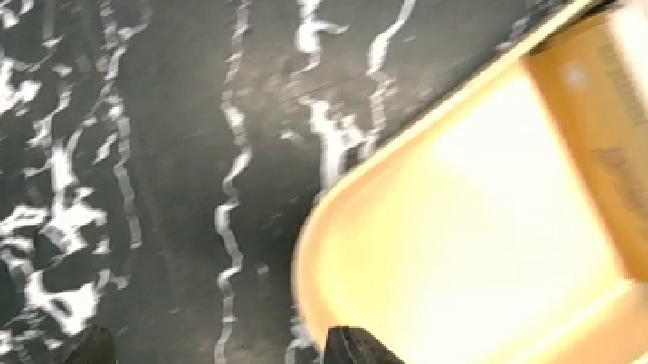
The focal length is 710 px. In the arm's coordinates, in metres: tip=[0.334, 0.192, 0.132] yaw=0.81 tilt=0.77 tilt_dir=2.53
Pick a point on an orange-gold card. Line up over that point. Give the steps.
Orange-gold card: at (627, 153)
Going straight down, the gripper lands at: (269, 267)
Offset right in the image ≈ 0.111 m
Offset up in the image ≈ 0.042 m
Image right, in the arm's axes = (cos(yaw), sin(yaw)) = (cos(0.81), sin(0.81)) = (0.689, 0.724)
Image up, in the arm's axes = (-sin(yaw), cos(yaw)) = (-0.724, 0.689)
Move = offset right × image right + offset up × image up = 0.111 × (0.689, 0.724) + 0.042 × (-0.724, 0.689) = (0.046, 0.109) m
New position = tip + move = (0.334, 0.192) + (0.046, 0.109) = (0.380, 0.301) m
Length of the move = √(0.046² + 0.109²) = 0.118 m
Already lined up (within 0.02 m)? 0.118 ≥ 0.02, so no
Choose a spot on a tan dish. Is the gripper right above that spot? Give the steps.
Tan dish: at (455, 252)
Going straight down, the gripper lands at: (269, 267)
Offset right in the image ≈ 0.067 m
Offset up in the image ≈ 0.007 m
Image right, in the arm's axes = (cos(yaw), sin(yaw)) = (cos(0.81), sin(0.81)) = (0.689, 0.724)
Image up, in the arm's axes = (-sin(yaw), cos(yaw)) = (-0.724, 0.689)
Move = offset right × image right + offset up × image up = 0.067 × (0.689, 0.724) + 0.007 × (-0.724, 0.689) = (0.041, 0.053) m
New position = tip + move = (0.334, 0.192) + (0.041, 0.053) = (0.375, 0.245) m
Length of the move = √(0.041² + 0.053²) = 0.067 m
Lined up (within 0.02 m)? 0.067 ≥ 0.02, so no
